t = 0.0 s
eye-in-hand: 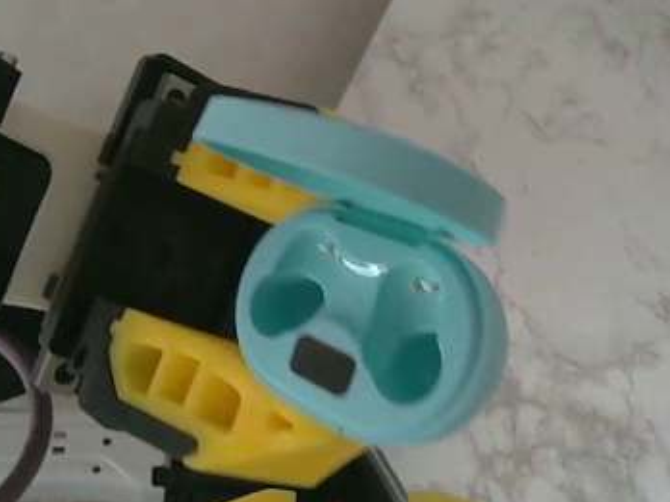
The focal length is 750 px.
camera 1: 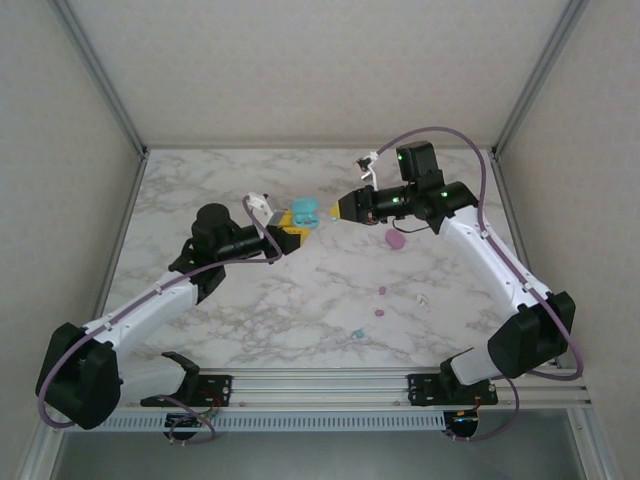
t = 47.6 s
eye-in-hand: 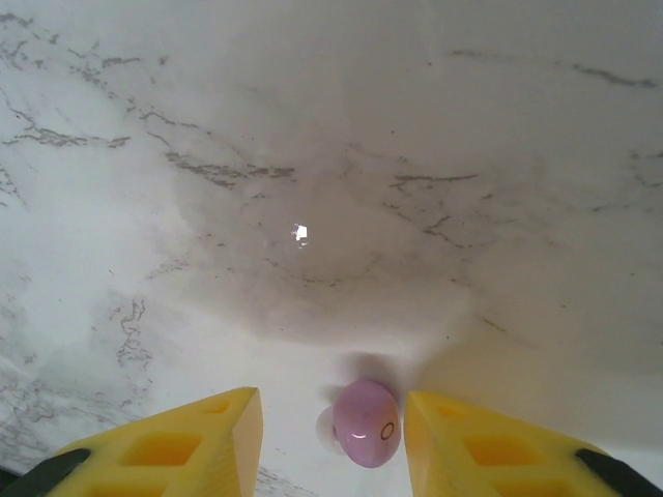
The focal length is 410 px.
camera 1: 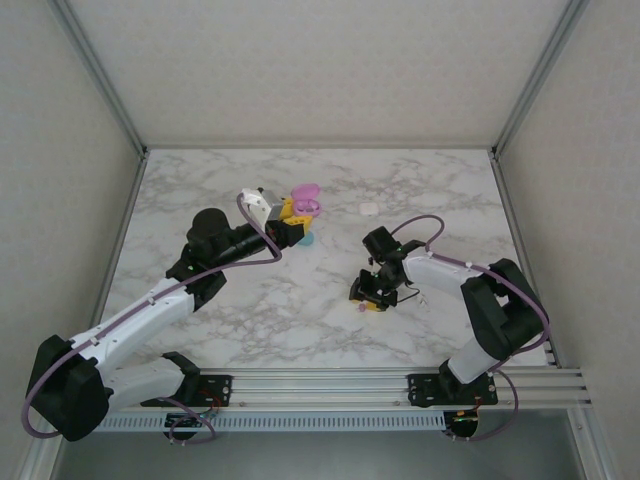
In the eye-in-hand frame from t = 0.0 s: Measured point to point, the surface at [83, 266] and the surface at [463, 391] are 0.110 m apart.
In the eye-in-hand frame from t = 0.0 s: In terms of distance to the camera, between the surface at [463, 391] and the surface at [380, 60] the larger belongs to the surface at [380, 60].
